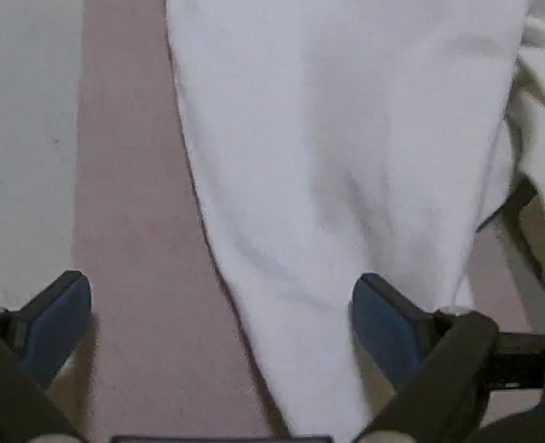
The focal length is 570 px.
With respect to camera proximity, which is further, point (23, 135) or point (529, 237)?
point (529, 237)

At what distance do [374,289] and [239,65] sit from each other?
126mm

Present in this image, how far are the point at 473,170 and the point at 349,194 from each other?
46mm

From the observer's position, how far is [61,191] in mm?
185

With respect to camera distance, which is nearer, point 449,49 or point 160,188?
point 160,188

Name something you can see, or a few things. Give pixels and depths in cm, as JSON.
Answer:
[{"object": "white long-sleeved sweatshirt", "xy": [327, 31], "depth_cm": 24.6}]

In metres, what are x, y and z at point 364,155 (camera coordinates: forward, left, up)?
(0.205, -0.034, 0.024)

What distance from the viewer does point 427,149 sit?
0.664 feet

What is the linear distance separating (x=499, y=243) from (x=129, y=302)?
0.484 feet

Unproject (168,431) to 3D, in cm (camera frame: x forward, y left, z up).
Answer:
(16.1, 3.0, -6.4)

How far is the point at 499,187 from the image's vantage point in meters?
0.234

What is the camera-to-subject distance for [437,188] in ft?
0.636

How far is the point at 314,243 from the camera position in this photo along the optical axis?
19.3 centimetres

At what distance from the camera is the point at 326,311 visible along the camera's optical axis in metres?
0.184

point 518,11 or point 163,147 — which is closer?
point 163,147

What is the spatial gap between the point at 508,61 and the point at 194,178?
14.1 cm

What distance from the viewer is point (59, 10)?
0.223 meters

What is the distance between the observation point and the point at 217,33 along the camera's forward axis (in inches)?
9.05
